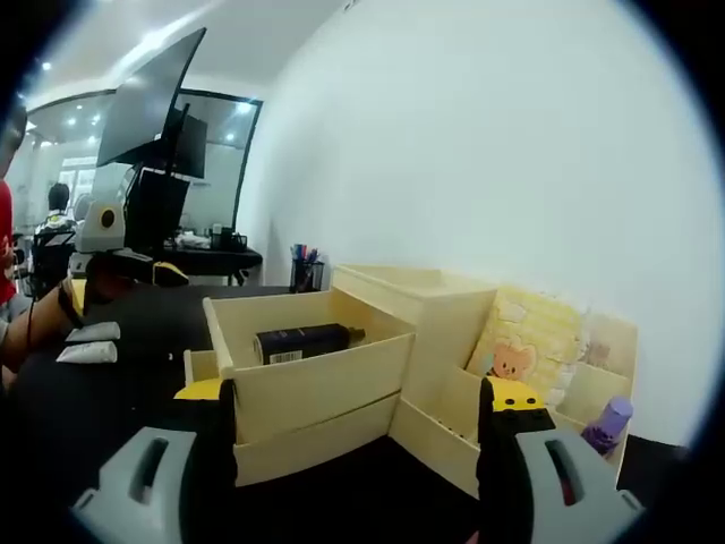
How far does the bear-printed card at x=515, y=357 sit from the spot at pixel x=192, y=188? Use inches. Return JSON.
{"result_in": 106}
So how much further back is the spot at pixel x=394, y=124 than the bear-printed card at x=515, y=357, then? Use inches. Return JSON.
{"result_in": 11}
Find the depth of the spot at pixel x=192, y=188. Use inches. Return JSON.
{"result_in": 75}
Can you tell if the spot at pixel x=332, y=376 is closer to the camera than the spot at pixel x=293, y=166? Return JSON.
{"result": true}
Which one is farther, camera-wise: the spot at pixel x=454, y=159 or the spot at pixel x=515, y=150? Return JSON.
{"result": "spot at pixel x=454, y=159"}
What's the camera's distance to the spot at pixel x=293, y=96? Use inches. Return JSON.
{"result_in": 44}
What is the Euclidean distance between the spot at pixel x=332, y=376 and the spot at pixel x=293, y=166? Use inches. Return JSON.
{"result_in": 41}
